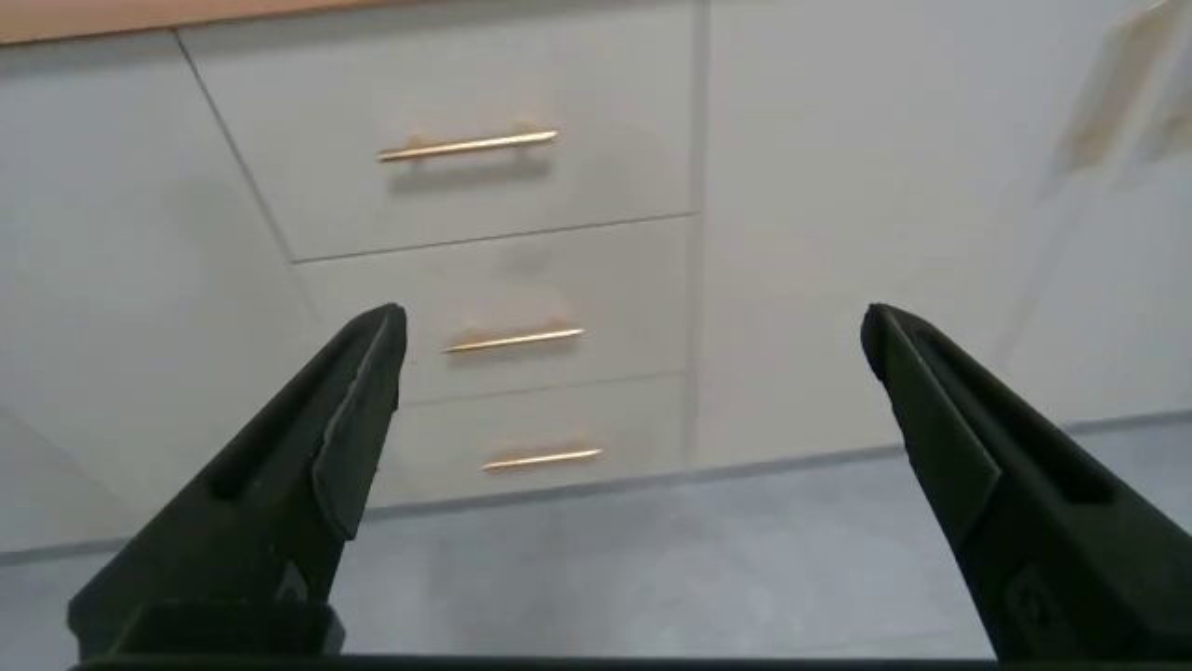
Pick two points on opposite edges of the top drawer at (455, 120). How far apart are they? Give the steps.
True size ≈ 40.7 cm
Endpoints: (238, 144), (691, 96)
Apparent size = √((691 - 238)² + (144 - 96)²) = 456 px
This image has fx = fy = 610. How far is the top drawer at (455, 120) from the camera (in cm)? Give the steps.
Depth = focal length × true size / apparent size = 610 × 40.7 / 456 = 54.4 cm
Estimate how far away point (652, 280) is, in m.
0.686
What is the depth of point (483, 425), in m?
0.825
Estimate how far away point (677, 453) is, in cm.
92.1
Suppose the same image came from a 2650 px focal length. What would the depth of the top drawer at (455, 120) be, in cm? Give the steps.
Depth = focal length × true size / apparent size = 2650 × 40.7 / 456 = 236.5 cm
